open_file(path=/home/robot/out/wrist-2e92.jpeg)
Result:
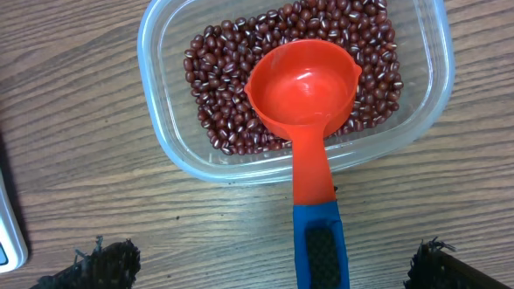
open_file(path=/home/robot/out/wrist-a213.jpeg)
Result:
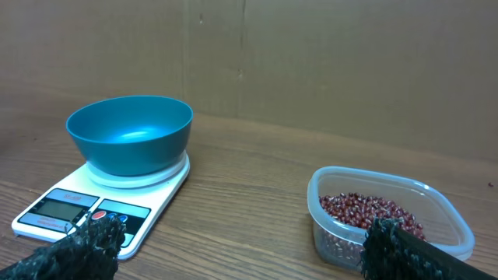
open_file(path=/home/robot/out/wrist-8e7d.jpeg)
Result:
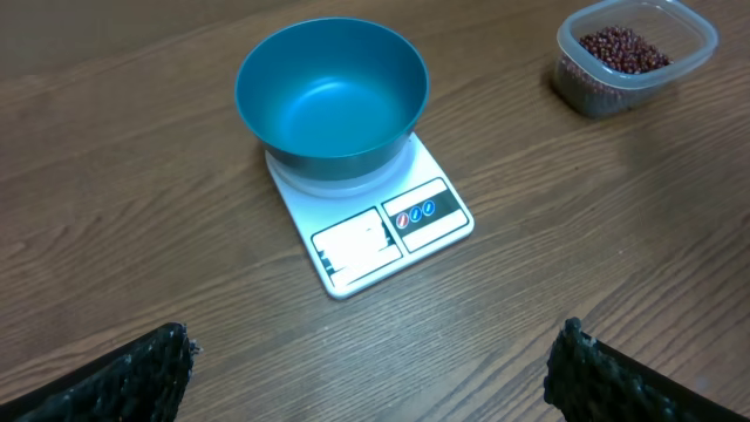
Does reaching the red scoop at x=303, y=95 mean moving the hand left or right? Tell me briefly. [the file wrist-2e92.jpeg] Right for the red scoop at x=303, y=95.
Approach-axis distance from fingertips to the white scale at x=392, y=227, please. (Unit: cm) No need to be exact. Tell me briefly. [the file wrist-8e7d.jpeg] It's 24 cm.
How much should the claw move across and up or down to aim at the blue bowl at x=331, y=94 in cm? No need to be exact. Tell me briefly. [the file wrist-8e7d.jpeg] About 5 cm to the left and 1 cm up.
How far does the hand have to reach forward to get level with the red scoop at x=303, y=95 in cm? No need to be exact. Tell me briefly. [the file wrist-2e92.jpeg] 11 cm.
